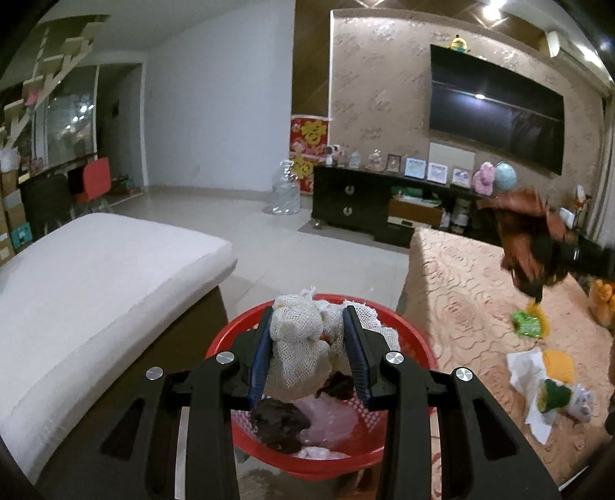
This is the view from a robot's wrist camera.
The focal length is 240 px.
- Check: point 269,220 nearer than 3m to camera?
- Yes
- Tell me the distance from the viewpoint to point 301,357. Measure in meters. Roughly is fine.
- About 0.10m
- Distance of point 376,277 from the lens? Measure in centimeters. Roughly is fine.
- About 114cm
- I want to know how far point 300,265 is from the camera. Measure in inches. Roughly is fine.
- About 48in
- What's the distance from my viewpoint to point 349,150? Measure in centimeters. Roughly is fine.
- About 147cm
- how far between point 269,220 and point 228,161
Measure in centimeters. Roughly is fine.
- About 96cm
